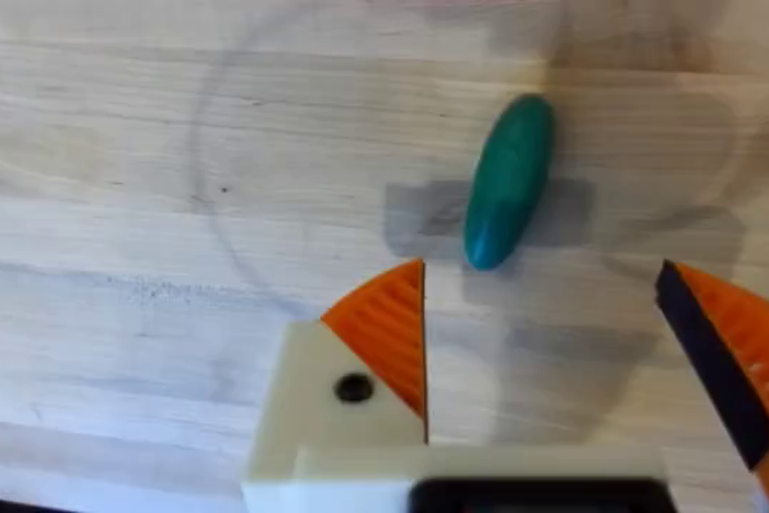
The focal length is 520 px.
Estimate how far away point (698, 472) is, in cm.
32.3
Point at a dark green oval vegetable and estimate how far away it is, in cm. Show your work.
Pixel: (513, 168)
Edges: (479, 269), (537, 96)
Apparent size = √((537 − 479)² + (269 − 96)²) = 182 px
Actual size ≈ 9.0 cm
Distance = focal length × actual size ÷ apparent size = 520 × 9.0 ÷ 182 = 25.7 cm
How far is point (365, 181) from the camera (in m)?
0.29
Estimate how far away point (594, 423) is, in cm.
32.1
